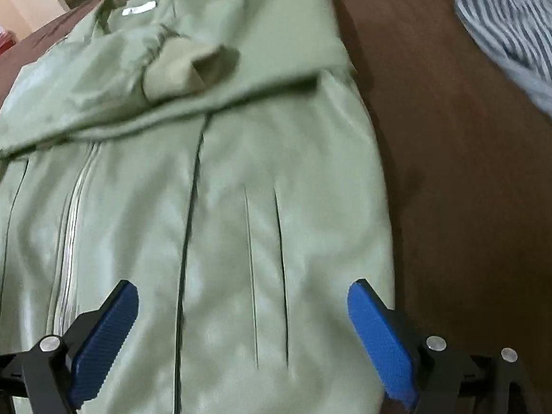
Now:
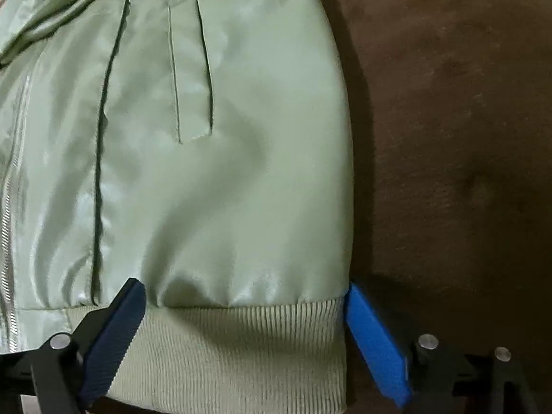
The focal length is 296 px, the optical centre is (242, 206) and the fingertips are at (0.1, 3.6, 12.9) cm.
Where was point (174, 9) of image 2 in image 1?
[252, 203]
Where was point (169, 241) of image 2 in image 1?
out of view
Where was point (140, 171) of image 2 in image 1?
[219, 379]
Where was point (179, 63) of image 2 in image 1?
[258, 280]
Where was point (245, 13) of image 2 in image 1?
[325, 248]
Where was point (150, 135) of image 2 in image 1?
[231, 351]
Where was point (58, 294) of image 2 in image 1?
out of view
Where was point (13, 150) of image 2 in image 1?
[60, 282]
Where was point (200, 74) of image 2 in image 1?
[278, 303]
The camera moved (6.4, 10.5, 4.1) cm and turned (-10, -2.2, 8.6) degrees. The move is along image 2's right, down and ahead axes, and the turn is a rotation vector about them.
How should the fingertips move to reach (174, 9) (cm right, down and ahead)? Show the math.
In image 1: (252, 203)
Lens distortion: too large to triangulate
Depth: about 17.9 cm
Right of the camera: about -5.0 cm
Down from the camera: about -14.6 cm
From the fingertips = (right, down, depth) - fingertips = (-5.0, -14.6, 17.9) - (0.1, 3.6, 12.9) = (-5.1, -18.2, 5.0) cm
Between the fingers? no
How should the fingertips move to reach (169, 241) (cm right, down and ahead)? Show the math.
In image 1: out of view, so can't triangulate
Depth: about 13.6 cm
Right of the camera = (x - centre x) * depth / focal length = (169 - 242) * 13.6 / 296 = -3.4 cm
Down from the camera = (y - centre y) * depth / focal length = (241 - 206) * 13.6 / 296 = 1.6 cm
From the fingertips = (right, down, depth) - fingertips = (-3.4, 1.6, 13.6) - (0.1, 3.6, 12.9) = (-3.5, -2.0, 0.7) cm
Between the fingers? maybe
